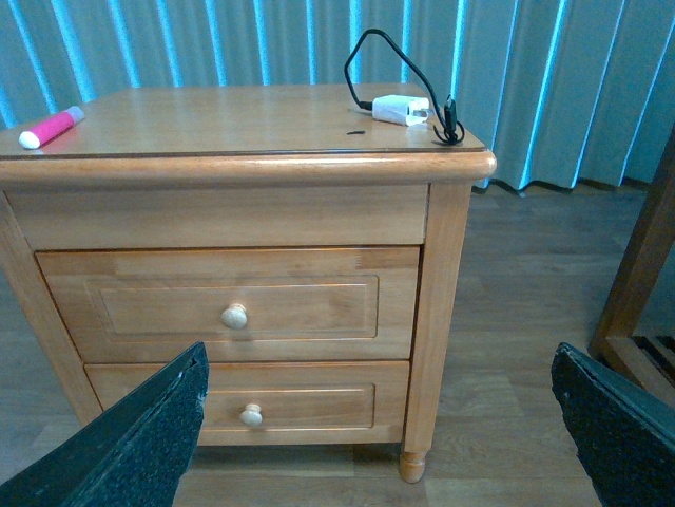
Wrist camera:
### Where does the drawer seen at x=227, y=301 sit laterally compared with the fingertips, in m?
left by 0.123

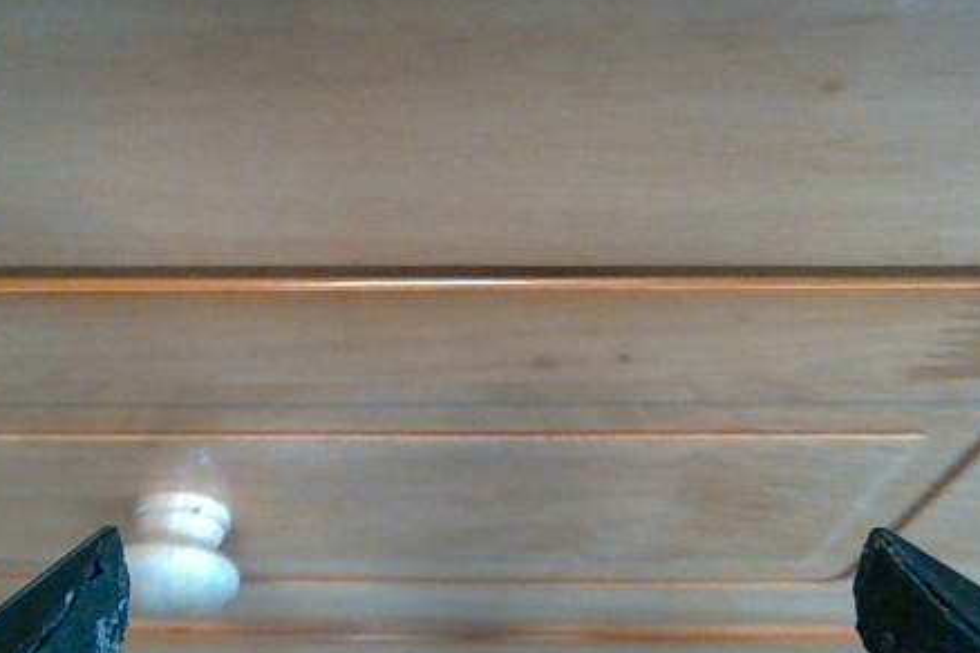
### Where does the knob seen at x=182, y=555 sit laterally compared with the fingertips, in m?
left by 0.048

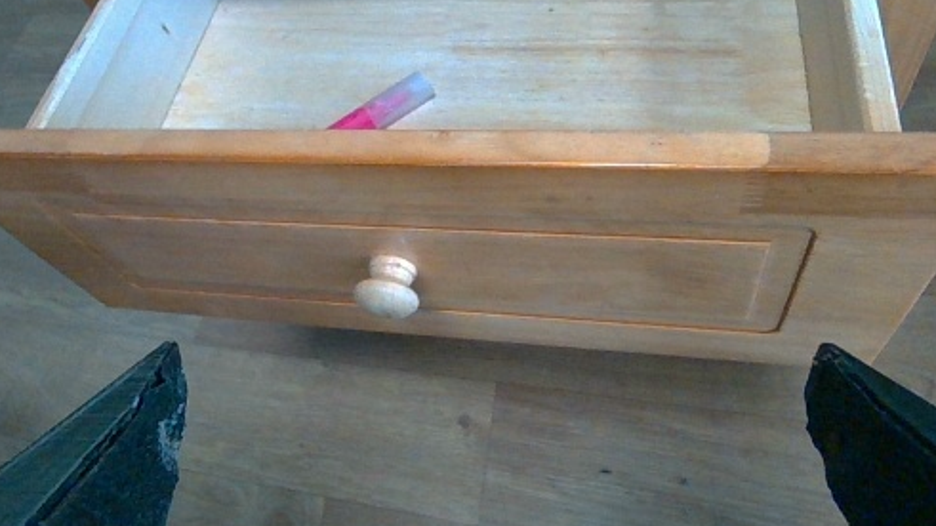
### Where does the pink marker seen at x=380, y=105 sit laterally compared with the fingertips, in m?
left by 0.028

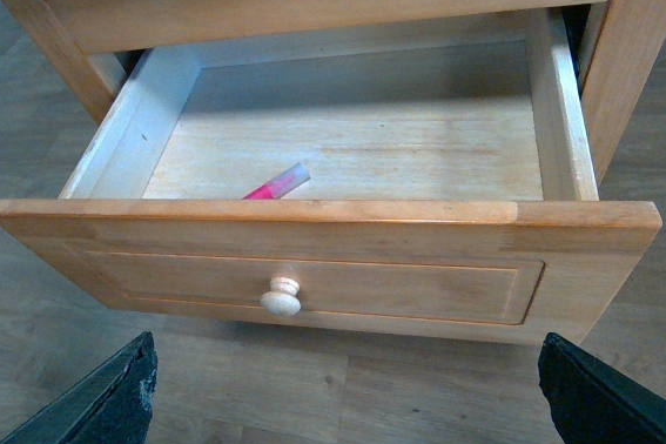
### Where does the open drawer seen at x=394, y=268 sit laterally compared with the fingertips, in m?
right by 0.043

